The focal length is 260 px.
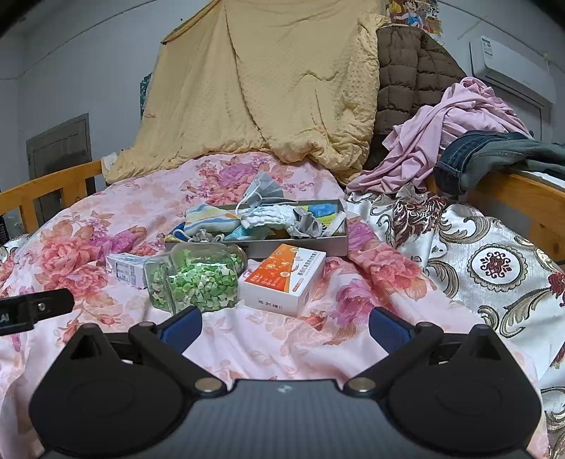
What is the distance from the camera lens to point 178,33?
3.377 feet

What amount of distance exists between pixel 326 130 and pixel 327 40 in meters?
0.562

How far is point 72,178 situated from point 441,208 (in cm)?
103.3

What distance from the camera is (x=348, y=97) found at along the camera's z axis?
0.824 meters

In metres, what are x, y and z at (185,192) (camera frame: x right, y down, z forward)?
(-0.315, -0.164, 0.764)

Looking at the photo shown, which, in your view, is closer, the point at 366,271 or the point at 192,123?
the point at 366,271

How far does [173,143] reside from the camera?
39.32 inches

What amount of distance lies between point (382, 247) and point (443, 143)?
1.240 ft

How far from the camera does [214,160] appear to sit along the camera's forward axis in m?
0.900

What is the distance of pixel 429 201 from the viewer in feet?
1.376

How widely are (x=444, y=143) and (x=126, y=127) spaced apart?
1.666m

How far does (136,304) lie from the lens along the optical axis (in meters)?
0.316

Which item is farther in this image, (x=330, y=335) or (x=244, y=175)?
(x=244, y=175)

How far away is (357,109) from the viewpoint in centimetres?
80.9

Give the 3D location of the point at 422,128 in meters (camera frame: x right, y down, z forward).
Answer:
(0.361, -0.308, 0.574)

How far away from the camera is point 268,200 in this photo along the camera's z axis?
0.527 metres

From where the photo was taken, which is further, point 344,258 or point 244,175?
point 244,175

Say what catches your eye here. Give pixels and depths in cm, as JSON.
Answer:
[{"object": "grey face mask", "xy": [263, 192], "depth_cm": 53.6}, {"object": "striped cloth", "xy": [208, 215], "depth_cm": 51.7}, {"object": "orange-white box", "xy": [286, 277], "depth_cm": 34.0}, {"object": "grey tray", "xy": [304, 244], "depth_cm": 43.2}, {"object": "patterned silver sheet", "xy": [494, 265], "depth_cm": 23.9}, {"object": "white box", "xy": [127, 270], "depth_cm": 37.9}]
